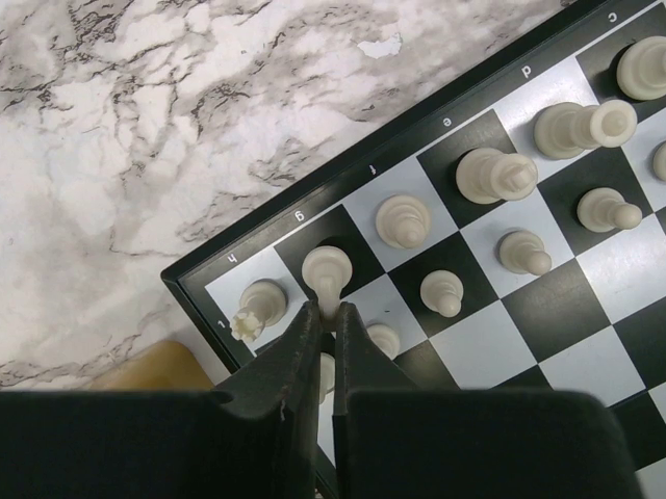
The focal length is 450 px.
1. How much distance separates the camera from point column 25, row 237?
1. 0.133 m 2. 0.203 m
2
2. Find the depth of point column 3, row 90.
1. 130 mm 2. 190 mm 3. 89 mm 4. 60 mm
2
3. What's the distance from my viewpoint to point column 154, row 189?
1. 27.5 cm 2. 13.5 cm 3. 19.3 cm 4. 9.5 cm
3
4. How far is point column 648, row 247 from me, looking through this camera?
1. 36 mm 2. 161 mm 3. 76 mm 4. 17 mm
2
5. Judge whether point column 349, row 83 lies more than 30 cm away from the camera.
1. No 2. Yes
1
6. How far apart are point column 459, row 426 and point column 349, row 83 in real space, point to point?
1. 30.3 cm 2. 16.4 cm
2
